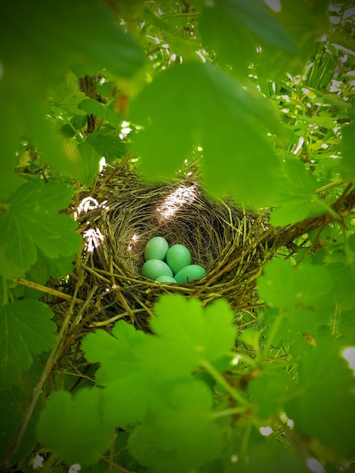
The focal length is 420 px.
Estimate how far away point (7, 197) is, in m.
0.24
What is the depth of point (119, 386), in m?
0.20
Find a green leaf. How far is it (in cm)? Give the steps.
Position in the image: (208, 127)
Endpoints: (142, 91), (276, 171)
Size in pixels = √((276 − 142)² + (171 − 91)²) = 156 px
Real size ≈ 5.9 cm
Depth = focal length × real size ÷ size in pixels = 420 × 5.9 ÷ 156 = 15.9 cm
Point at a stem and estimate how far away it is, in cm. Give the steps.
Position in the image: (44, 372)
Endpoints: (7, 463), (79, 253)
Size in pixels = √((79 − 7)² + (463 − 253)²) = 222 px
Real size ≈ 13.4 cm
Depth = focal length × real size ÷ size in pixels = 420 × 13.4 ÷ 222 = 25.4 cm
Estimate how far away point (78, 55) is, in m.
0.15
